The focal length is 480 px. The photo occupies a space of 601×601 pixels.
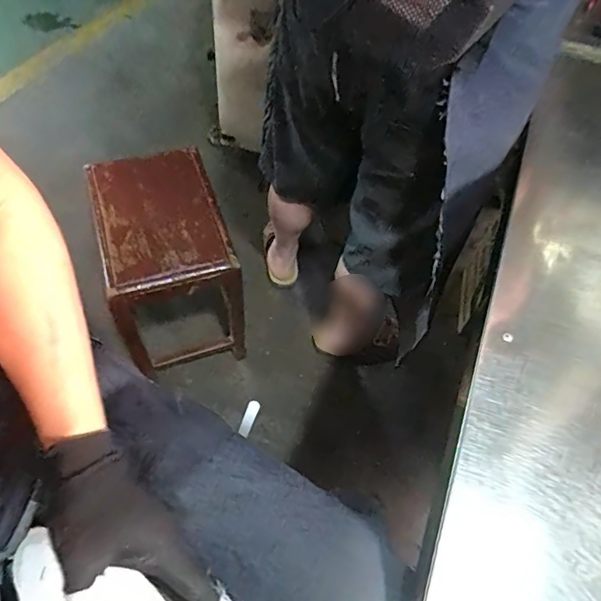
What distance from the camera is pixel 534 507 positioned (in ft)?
1.256

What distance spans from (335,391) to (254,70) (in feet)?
2.924

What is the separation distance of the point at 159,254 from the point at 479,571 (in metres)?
0.715

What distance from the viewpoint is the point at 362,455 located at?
3.881 feet

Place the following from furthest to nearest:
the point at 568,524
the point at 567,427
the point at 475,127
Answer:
1. the point at 475,127
2. the point at 567,427
3. the point at 568,524

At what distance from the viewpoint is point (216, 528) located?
37.9 cm

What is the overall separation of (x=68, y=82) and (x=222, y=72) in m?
0.924

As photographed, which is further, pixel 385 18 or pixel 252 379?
pixel 252 379

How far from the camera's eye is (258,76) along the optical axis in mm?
1297

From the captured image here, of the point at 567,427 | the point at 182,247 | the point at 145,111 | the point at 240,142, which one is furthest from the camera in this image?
the point at 145,111

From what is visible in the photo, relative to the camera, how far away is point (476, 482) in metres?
0.391

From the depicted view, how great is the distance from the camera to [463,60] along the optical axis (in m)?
0.540

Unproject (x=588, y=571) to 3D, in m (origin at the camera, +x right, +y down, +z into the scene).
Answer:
(0.218, 0.205, 0.361)

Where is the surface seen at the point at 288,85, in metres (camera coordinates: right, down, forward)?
(-0.019, -0.340, 0.750)

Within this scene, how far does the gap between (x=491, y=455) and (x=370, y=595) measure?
0.495ft

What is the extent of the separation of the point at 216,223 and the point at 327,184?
23.7cm

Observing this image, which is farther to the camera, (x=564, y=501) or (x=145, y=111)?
(x=145, y=111)

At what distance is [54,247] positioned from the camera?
1.264 feet

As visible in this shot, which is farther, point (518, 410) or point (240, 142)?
point (240, 142)

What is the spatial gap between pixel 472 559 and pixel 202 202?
79.5 cm

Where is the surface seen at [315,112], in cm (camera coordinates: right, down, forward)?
(2.4, -29.4, 74.3)

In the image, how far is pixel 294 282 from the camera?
4.440ft

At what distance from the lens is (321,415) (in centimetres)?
121.8
